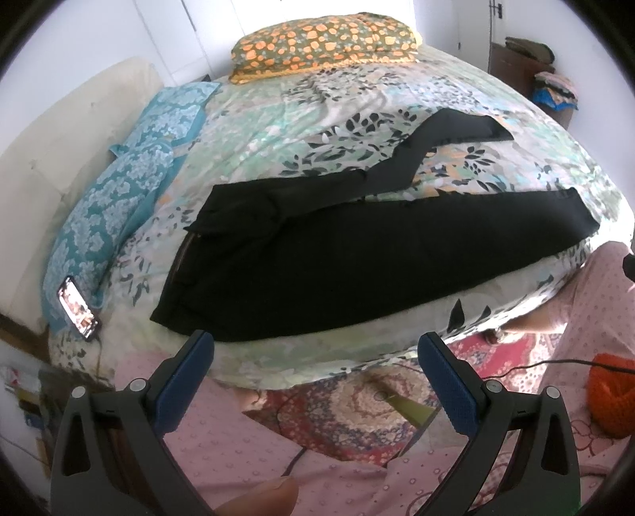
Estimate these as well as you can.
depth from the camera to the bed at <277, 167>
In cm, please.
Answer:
Approximately 55.2 centimetres
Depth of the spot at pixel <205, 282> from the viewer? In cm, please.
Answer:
Approximately 37.7 centimetres
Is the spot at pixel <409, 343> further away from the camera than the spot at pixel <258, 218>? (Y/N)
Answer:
N
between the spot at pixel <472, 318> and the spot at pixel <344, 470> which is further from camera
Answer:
The spot at pixel <472, 318>
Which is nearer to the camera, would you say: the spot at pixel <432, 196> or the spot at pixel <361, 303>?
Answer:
The spot at pixel <361, 303>
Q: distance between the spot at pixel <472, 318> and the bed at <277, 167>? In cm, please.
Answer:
Approximately 51.2 centimetres
